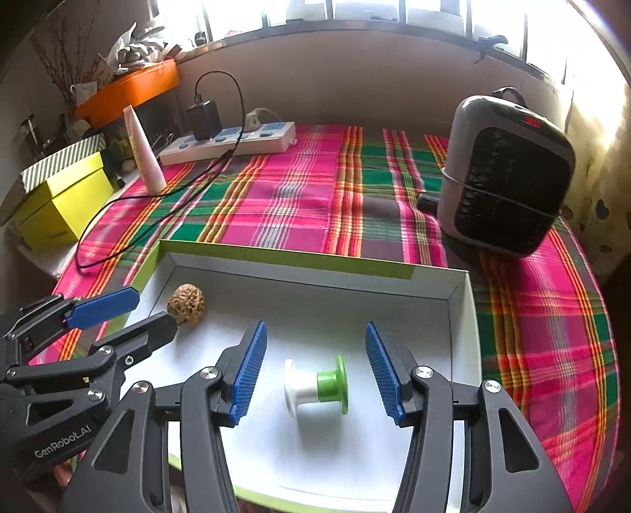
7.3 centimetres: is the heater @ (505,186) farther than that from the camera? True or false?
True.

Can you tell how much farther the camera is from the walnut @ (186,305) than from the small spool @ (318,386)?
3.9 centimetres.

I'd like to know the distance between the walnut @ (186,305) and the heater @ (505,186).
24.6 centimetres.

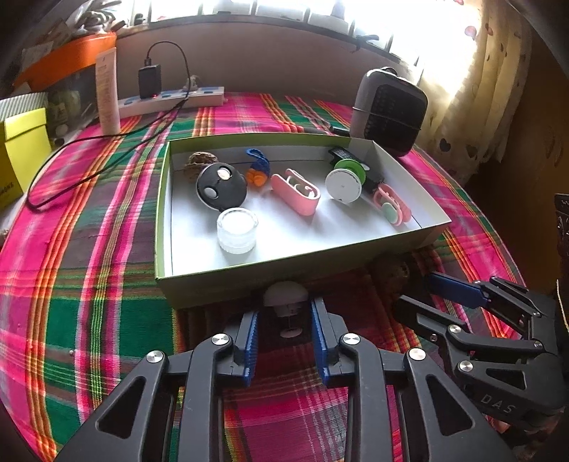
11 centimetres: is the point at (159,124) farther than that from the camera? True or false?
True.

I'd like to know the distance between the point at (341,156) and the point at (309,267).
14.9 centimetres.

